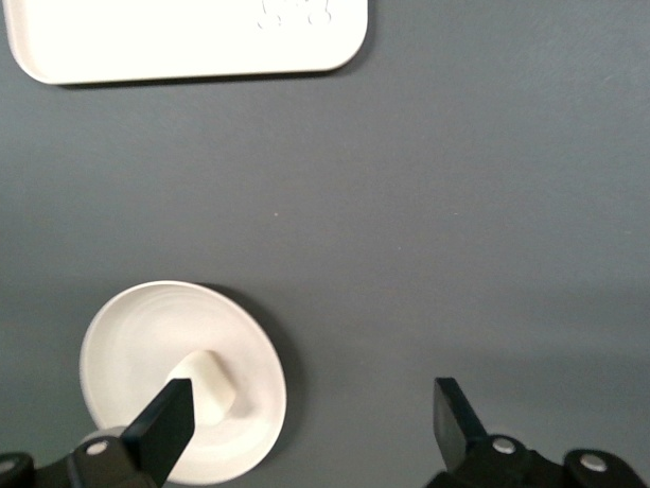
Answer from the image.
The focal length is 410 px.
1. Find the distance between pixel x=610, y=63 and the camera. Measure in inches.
11.7 inches.
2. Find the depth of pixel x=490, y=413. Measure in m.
0.357 meters.
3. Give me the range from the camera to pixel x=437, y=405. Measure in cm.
14.1 centimeters.
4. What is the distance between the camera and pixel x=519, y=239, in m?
0.329 meters.
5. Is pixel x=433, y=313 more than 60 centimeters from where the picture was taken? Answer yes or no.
No.
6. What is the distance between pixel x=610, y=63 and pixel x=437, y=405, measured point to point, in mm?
301 millimeters.
